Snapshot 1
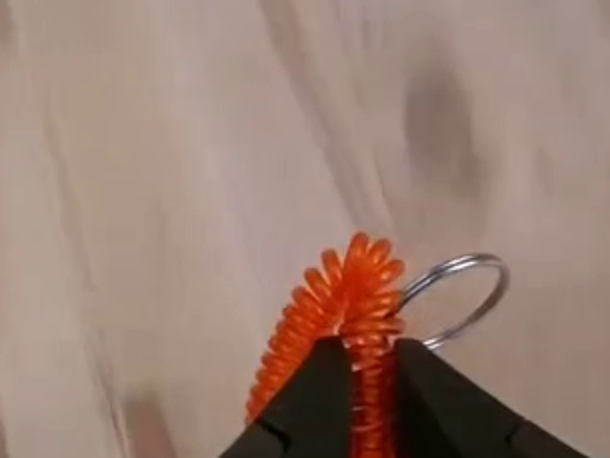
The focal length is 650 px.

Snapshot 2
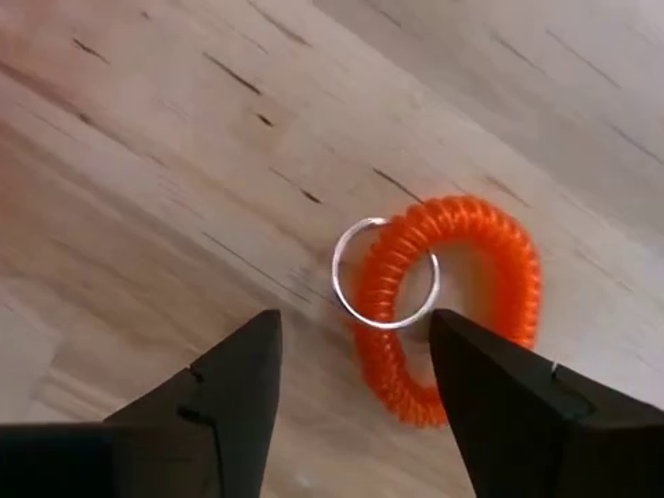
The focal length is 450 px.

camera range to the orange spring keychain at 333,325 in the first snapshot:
0.11 meters
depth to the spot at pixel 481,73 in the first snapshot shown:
0.17 meters
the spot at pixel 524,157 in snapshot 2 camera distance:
0.10 meters
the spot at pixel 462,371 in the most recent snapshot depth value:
0.09 meters
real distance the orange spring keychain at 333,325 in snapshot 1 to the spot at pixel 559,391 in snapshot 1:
0.07 meters
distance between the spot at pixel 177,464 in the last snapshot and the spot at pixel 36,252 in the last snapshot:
0.08 meters
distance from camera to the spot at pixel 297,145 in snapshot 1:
0.18 meters
